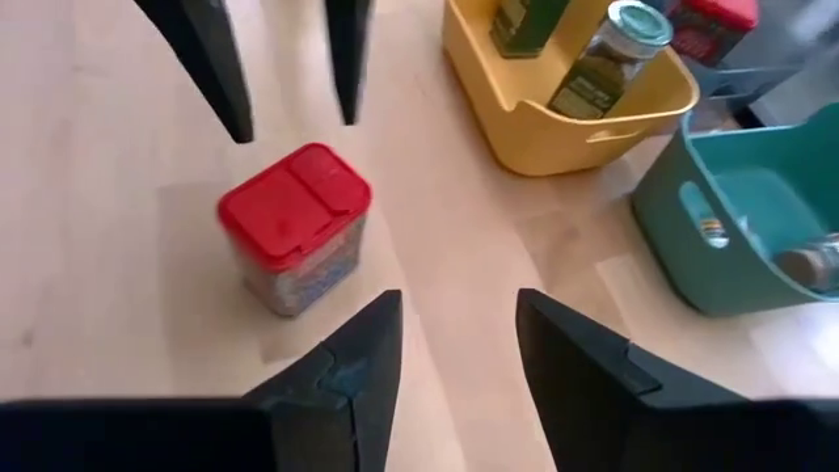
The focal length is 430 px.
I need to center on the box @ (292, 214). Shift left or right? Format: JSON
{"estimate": "left"}
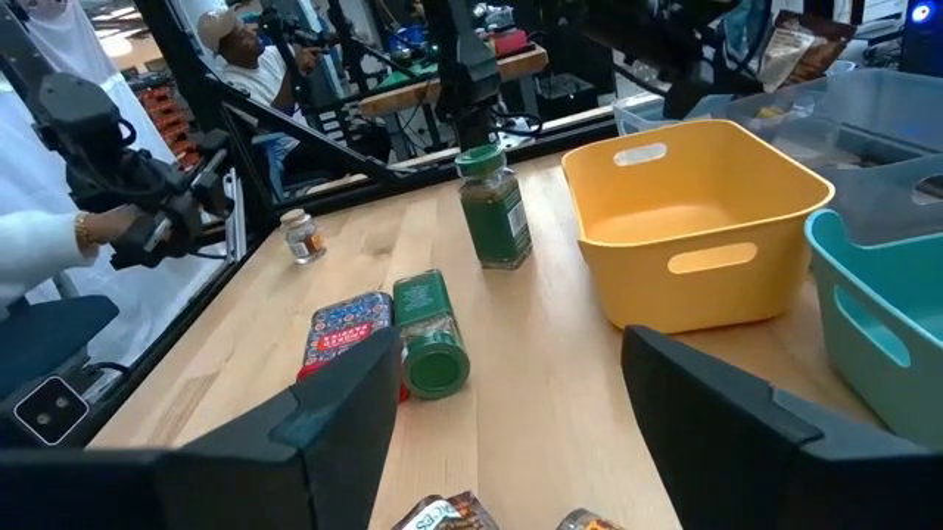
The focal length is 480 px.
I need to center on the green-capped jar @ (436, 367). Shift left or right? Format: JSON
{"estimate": "left"}
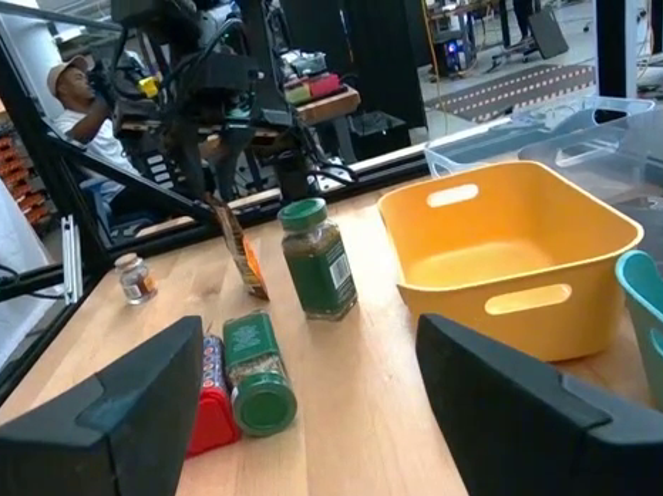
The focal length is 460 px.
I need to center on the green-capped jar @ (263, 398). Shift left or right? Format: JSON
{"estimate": "left"}
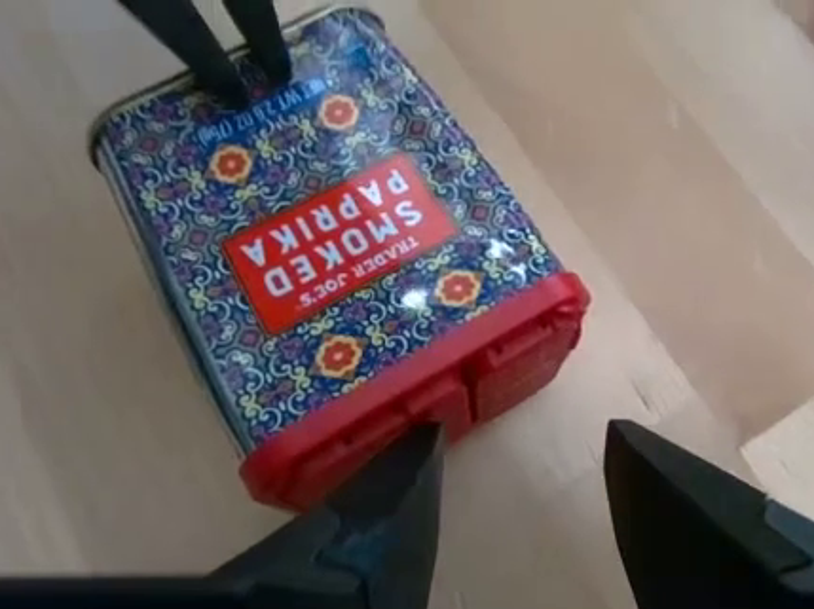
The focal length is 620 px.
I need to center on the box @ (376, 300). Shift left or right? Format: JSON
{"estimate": "left"}
